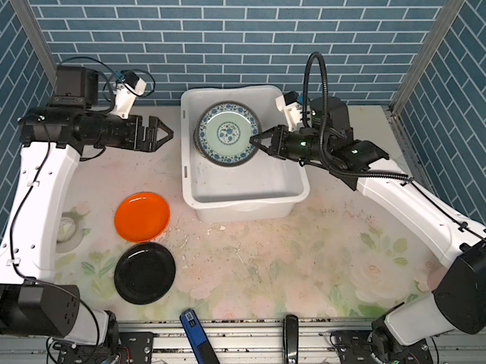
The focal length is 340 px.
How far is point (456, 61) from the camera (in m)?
0.96
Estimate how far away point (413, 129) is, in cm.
118.0
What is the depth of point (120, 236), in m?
0.92
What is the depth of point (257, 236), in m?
0.93
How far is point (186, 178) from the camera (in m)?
0.88
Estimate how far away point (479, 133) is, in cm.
88.1
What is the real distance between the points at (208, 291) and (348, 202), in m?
0.47
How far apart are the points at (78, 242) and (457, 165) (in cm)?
106.3
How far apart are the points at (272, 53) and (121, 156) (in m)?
0.58
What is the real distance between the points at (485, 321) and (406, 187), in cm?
18.9
